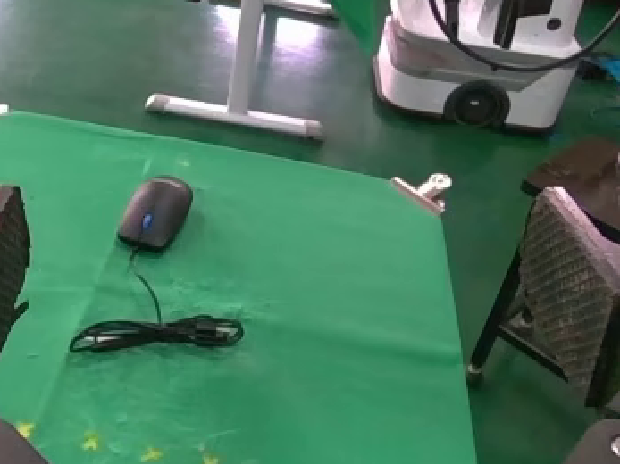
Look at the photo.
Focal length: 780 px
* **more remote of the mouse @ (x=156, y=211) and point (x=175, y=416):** the mouse @ (x=156, y=211)
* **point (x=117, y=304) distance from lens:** 69.9 centimeters
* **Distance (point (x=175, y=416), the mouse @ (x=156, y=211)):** 23.3 centimeters
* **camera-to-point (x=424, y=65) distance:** 224.1 centimeters
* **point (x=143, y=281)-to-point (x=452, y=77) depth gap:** 152.6 centimeters
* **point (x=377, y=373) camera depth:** 68.0 centimeters
